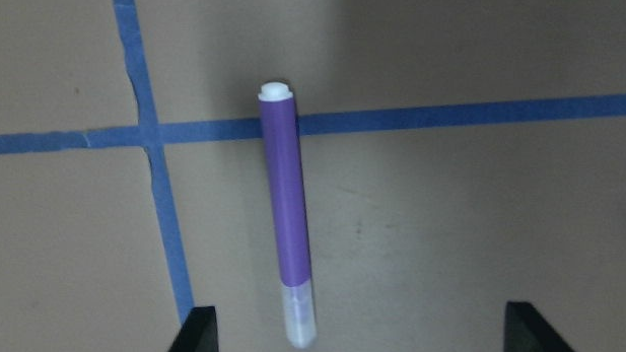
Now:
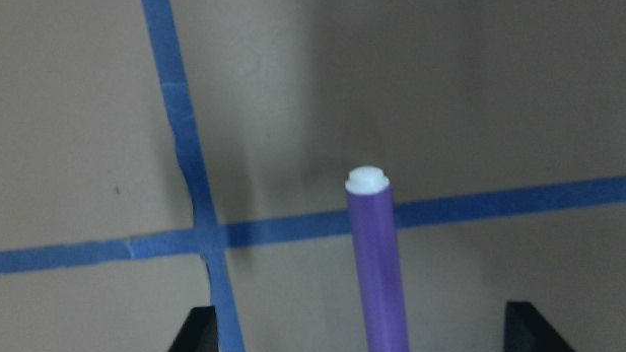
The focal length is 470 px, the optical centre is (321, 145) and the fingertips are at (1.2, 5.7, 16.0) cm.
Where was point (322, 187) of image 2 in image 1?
[242, 98]
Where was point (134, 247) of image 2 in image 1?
[90, 138]
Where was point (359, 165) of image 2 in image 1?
[271, 81]
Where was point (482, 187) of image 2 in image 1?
[368, 105]
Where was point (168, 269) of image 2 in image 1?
[118, 158]
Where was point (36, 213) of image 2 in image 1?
[10, 106]
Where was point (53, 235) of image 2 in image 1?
[24, 125]
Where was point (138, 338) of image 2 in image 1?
[93, 213]
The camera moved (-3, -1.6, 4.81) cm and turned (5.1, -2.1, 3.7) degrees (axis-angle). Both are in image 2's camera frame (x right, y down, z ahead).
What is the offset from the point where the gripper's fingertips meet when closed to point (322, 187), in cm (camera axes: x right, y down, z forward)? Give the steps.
In image 1: (242, 98)
Lens distortion: small
Without the rotation = (242, 98) rotated by (-5.1, 2.1, -3.7) degrees = (258, 145)
Disparity in x = 258 - 322 = -64 px
Pixels from centre = 258 - 321 = -63 px
Depth = (focal length * move right - pixels from centre * move ahead) / disparity = (470 * (-3) - (-63) * 4.81) / (-64) = (-1410 - (-303.03)) / (-64) = -1106.97 / (-64) = 17.3 cm
Right of the camera = (x - centre x) * depth / focal length = (322 - 321) * 17.3 / 470 = 0.0 cm
Down from the camera = (y - centre y) * depth / focal length = (187 - 145) * 17.3 / 470 = 1.5 cm
Offset = (right, down, depth) - fingertips = (0.0, 1.5, 17.3) - (1.2, 5.7, 16.0) = (-1.2, -4.2, 1.3) cm
If I closed now, would that point be between the fingertips? no
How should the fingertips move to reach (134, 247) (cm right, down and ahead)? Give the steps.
In image 1: (90, 138)
Lens distortion: small
Without the rotation = (90, 138) rotated by (-5.1, 2.1, -3.7) degrees = (112, 194)
Disparity in y = 194 - 247 = -53 px
Pixels from centre = 194 - 145 = 49 px
Depth = (focal length * move down - pixels from centre * move ahead) / disparity = (470 * (-1.6) - 49 * 4.81) / (-53) = (-752 - 235.69) / (-53) = -987.69 / (-53) = 18.6 cm
Right of the camera = (x - centre x) * depth / focal length = (134 - 321) * 18.6 / 470 = -7.4 cm
Down from the camera = (y - centre y) * depth / focal length = (247 - 145) * 18.6 / 470 = 4.0 cm
Offset = (right, down, depth) - fingertips = (-7.4, 4.0, 18.6) - (1.2, 5.7, 16.0) = (-8.6, -1.7, 2.6) cm
If I closed now, would that point be between the fingertips? no
